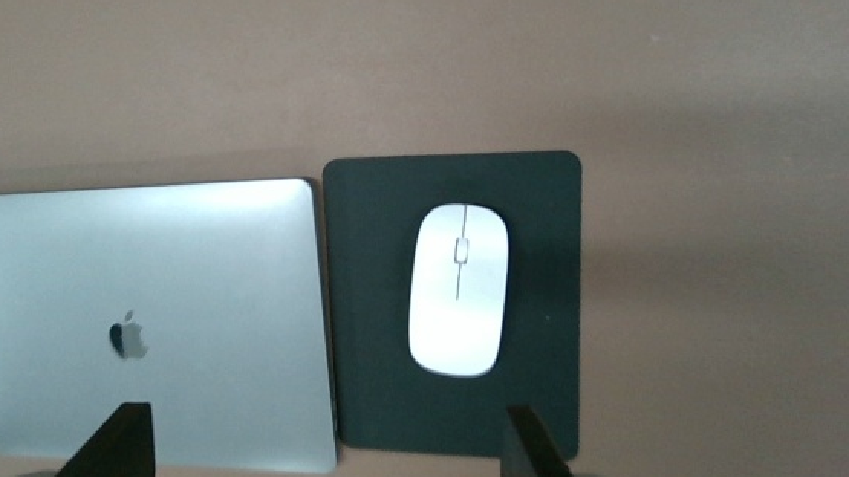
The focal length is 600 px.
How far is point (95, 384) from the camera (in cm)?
44.6
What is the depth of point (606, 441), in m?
0.389
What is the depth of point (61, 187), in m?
0.433
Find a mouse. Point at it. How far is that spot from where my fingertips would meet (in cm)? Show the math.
Where the fingertips would meet: pixel (327, 435), depth ~ 16.4 cm
Mouse: pixel (459, 274), depth ~ 37.2 cm
Forward = object depth - fingertip depth = 37.2 - 16.4 = 20.8 cm
Right of the fingertips ~ 7.0 cm
Down from the fingertips ~ -2.3 cm
Straight-line distance = sqrt(forward**2 + right**2 + down**2) = sqrt(20.8**2 + 7.0**2 + (-2.3)**2) = 22.1 cm
